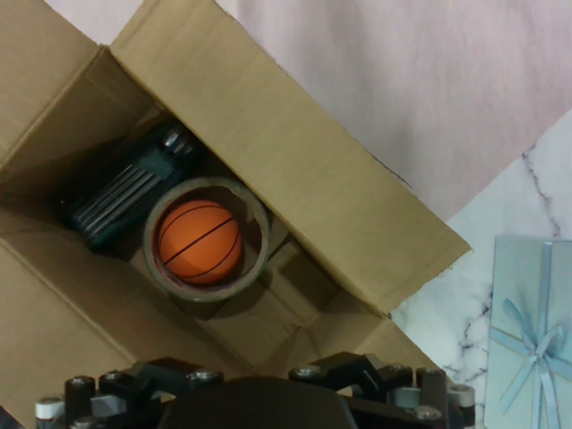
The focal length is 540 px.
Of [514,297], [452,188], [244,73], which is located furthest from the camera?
[452,188]

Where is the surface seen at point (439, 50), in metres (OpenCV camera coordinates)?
(0.120, -0.129, 0.428)

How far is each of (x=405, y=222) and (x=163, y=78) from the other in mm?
142

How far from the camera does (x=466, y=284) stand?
431 mm

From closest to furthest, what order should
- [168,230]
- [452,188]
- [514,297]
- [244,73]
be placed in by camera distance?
[244,73]
[168,230]
[514,297]
[452,188]

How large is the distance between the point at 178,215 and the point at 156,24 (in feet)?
0.451

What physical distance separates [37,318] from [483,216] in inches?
12.91

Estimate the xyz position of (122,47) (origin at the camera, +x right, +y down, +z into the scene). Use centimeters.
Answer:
(-8.5, -8.7, 27.6)

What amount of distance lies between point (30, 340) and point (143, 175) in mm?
152

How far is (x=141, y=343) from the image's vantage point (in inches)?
11.79

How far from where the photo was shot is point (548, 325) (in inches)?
13.84

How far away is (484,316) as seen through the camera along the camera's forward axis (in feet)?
1.417

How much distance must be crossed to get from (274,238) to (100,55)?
19.1 cm

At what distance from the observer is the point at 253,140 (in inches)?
10.71

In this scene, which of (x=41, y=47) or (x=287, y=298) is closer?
(x=41, y=47)

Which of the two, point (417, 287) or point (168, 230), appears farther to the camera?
point (168, 230)

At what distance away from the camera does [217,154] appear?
279 millimetres

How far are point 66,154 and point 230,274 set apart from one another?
13.6 cm

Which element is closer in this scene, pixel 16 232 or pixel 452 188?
pixel 16 232

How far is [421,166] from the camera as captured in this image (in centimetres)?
42.8

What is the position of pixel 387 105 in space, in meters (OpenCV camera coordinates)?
(0.080, -0.086, 0.427)

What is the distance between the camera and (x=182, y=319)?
39.6 centimetres

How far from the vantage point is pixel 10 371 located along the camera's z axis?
25.5 centimetres
